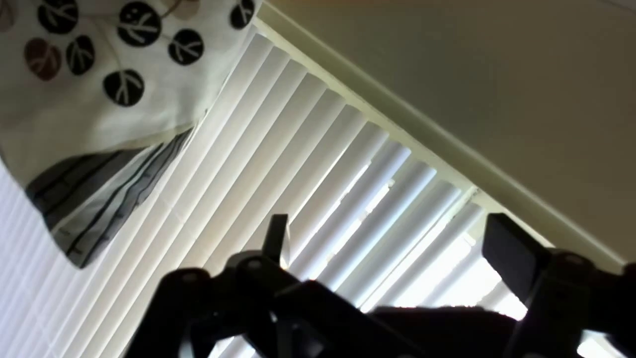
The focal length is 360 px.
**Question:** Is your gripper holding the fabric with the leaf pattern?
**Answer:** No, it isn't.

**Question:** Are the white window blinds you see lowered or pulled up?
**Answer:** Lowered

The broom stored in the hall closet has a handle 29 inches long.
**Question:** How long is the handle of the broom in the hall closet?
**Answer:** 29 inches

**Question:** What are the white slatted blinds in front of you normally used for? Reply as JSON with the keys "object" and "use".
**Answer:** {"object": "window blinds", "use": "controlling light and privacy at a window"}

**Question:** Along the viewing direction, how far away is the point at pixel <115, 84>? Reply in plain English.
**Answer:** 8.3 in from the camera.

